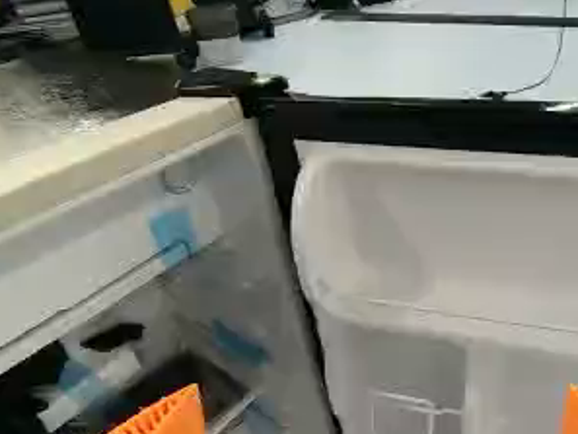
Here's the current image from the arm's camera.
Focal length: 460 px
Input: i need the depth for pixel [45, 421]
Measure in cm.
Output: I'd estimate 66.6 centimetres.
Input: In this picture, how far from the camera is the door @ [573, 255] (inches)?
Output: Around 13.2 inches.
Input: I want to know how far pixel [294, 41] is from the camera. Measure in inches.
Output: Approximately 174.9 inches.
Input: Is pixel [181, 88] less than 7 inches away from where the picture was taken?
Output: Nope.
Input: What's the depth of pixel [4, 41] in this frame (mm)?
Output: Its depth is about 4683 millimetres.
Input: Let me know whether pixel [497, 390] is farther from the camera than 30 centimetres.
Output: Yep.
